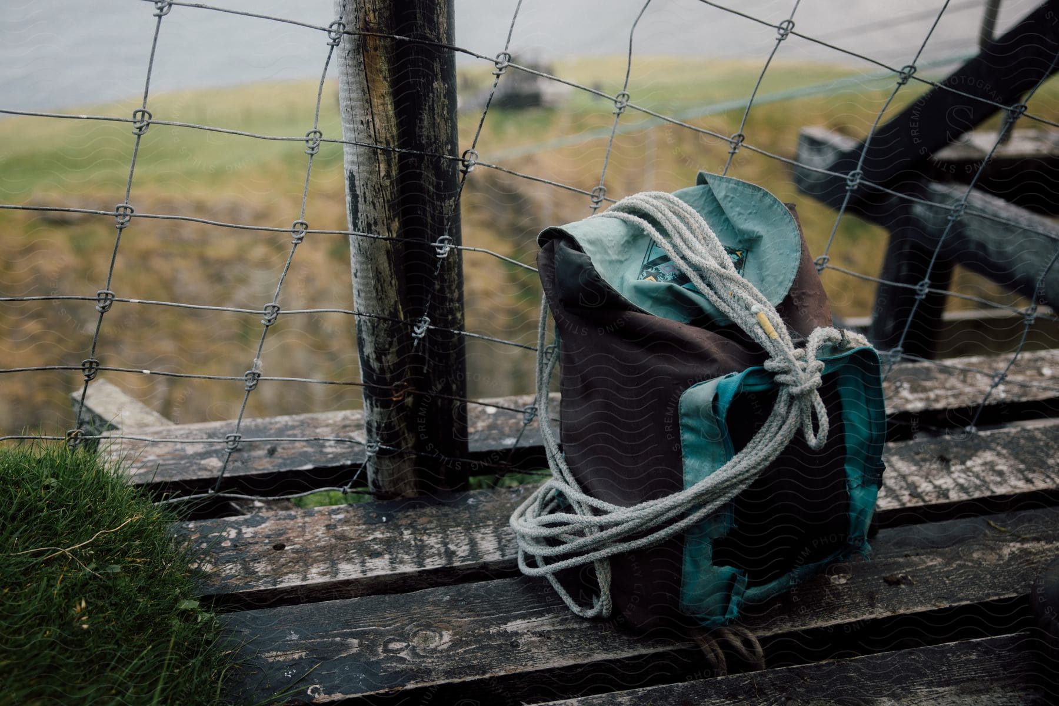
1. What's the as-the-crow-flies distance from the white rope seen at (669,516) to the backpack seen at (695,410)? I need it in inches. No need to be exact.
4 inches.
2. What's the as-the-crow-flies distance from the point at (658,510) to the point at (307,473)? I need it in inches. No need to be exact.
20 inches.
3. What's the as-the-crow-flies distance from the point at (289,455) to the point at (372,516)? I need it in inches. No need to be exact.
7 inches.
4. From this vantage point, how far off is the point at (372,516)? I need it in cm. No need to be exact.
112 centimetres.
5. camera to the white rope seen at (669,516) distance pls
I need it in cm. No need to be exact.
91 centimetres.
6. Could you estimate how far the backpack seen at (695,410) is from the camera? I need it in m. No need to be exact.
0.90 metres.
